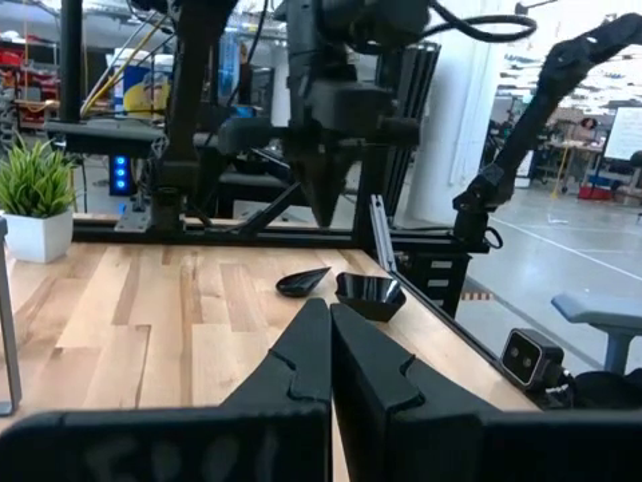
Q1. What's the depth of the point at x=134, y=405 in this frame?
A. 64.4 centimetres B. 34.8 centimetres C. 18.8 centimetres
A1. B

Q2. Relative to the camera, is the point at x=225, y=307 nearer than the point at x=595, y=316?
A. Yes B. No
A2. A

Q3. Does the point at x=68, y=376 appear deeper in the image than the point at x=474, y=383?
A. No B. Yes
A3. A

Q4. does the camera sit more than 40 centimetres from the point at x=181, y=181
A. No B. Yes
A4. B

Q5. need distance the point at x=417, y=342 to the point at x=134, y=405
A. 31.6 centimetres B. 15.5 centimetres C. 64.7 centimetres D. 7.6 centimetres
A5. A

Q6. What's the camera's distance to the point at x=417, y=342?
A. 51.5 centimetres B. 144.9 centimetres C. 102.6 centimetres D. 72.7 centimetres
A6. A

